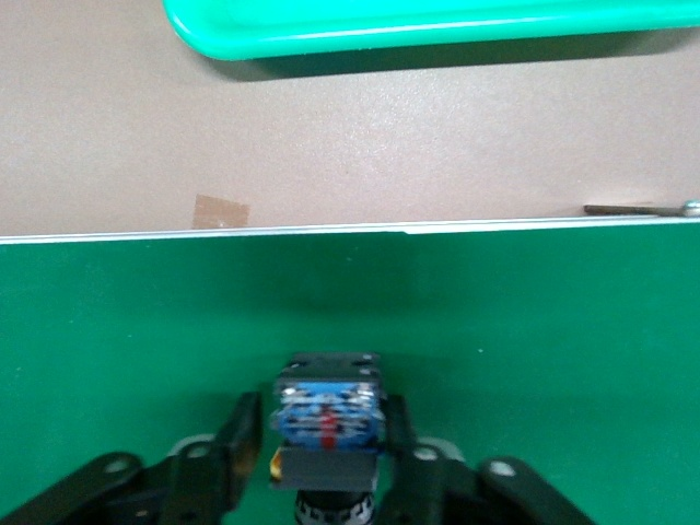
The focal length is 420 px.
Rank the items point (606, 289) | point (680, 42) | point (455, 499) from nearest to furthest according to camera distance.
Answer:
point (455, 499)
point (606, 289)
point (680, 42)

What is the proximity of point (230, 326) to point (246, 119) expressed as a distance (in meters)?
0.112

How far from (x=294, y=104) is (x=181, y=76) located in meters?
0.060

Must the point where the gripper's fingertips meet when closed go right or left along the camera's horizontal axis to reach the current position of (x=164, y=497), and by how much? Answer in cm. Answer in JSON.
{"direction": "left", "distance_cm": 3.4}

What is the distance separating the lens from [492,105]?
0.204 meters

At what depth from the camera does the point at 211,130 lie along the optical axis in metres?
0.217

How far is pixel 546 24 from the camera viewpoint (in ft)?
0.569

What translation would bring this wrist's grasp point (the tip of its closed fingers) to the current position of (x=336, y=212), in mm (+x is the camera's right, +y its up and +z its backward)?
(2, 87, -56)

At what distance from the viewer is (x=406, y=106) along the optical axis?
0.681 feet

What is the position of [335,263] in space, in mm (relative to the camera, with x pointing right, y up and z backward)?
(-6, 1, -152)

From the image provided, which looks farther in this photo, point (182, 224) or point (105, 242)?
point (182, 224)

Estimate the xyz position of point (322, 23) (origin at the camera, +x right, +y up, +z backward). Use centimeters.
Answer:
(-1.4, 11.1, -19.4)

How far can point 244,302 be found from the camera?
157 millimetres

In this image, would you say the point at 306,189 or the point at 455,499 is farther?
the point at 306,189

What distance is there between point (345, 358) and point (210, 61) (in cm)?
16.3

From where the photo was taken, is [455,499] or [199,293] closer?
[455,499]

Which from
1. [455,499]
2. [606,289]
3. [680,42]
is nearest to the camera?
[455,499]

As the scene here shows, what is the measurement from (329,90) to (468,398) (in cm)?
15.6

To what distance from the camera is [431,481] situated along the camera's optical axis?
102mm

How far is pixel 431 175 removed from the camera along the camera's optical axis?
0.213m

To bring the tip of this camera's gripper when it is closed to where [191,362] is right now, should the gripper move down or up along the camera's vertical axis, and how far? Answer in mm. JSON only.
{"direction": "up", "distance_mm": 22}

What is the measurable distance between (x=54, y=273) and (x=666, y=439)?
23.7 centimetres

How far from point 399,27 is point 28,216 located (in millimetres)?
220

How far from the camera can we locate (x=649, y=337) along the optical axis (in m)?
0.148

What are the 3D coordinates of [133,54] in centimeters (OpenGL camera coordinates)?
(-11.1, 10.7, -21.3)

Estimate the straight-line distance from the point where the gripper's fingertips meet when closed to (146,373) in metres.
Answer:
0.072

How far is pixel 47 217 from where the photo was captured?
0.232 m
